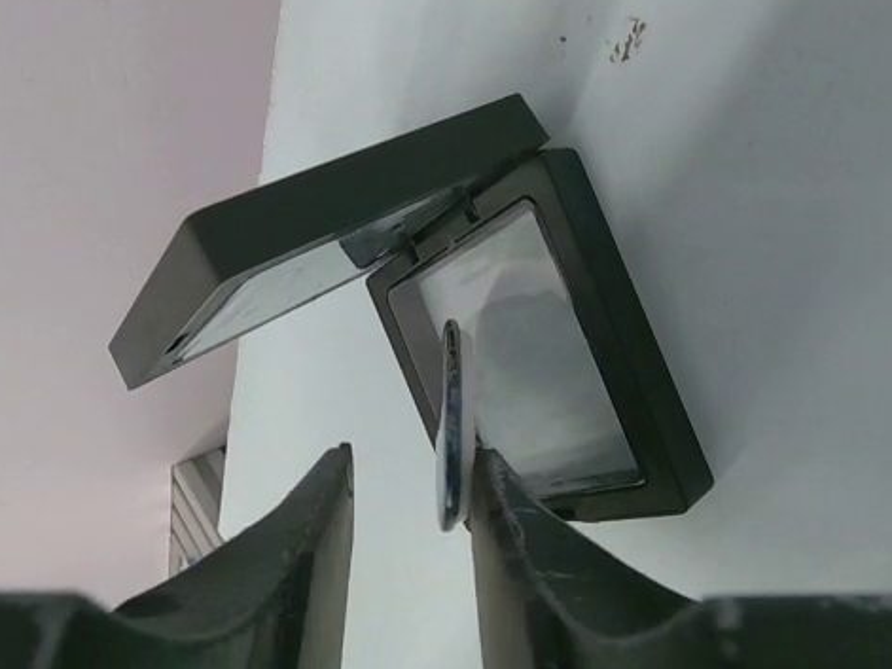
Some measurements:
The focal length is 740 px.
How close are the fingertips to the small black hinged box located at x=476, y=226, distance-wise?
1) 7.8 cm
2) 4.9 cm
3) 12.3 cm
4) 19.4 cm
2) 4.9 cm
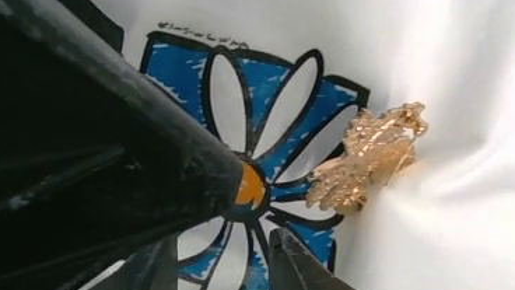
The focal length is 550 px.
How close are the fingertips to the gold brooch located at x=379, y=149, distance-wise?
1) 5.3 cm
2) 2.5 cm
1) 5.3 cm
